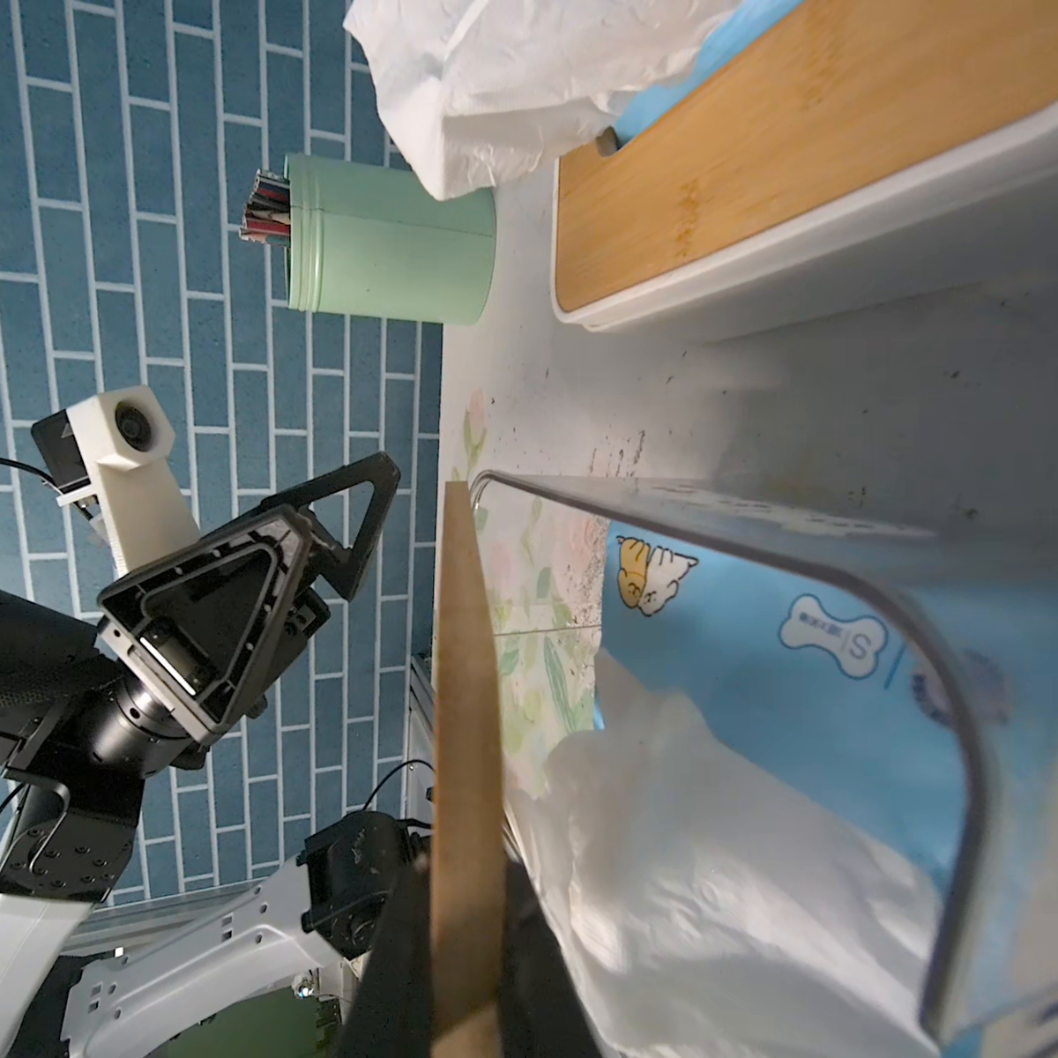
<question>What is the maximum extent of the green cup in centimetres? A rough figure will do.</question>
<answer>roughly 15 cm</answer>
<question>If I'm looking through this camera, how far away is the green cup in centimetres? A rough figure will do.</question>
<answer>roughly 44 cm</answer>
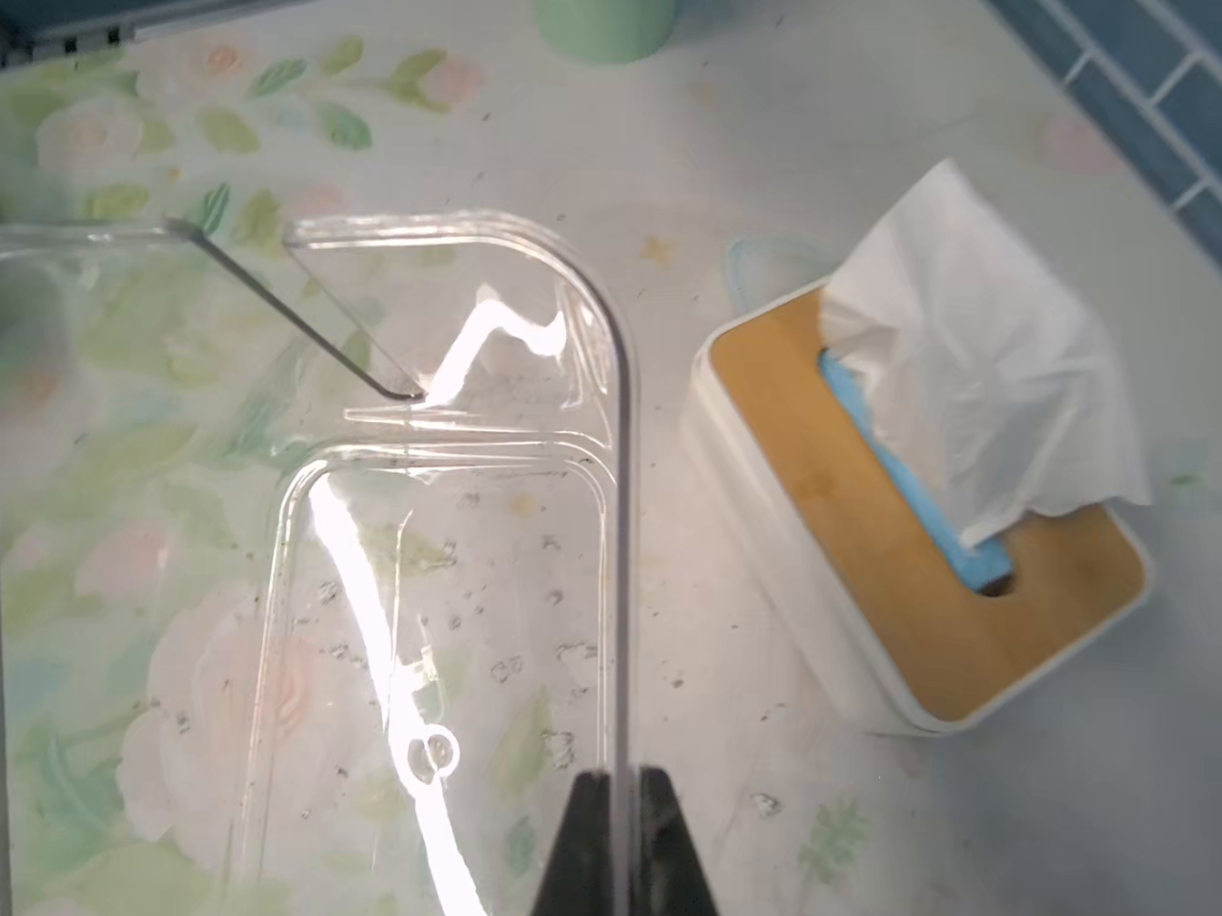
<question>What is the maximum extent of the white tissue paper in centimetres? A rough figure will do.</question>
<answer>roughly 12 cm</answer>
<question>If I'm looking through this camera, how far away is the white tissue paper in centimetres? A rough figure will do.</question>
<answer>roughly 21 cm</answer>
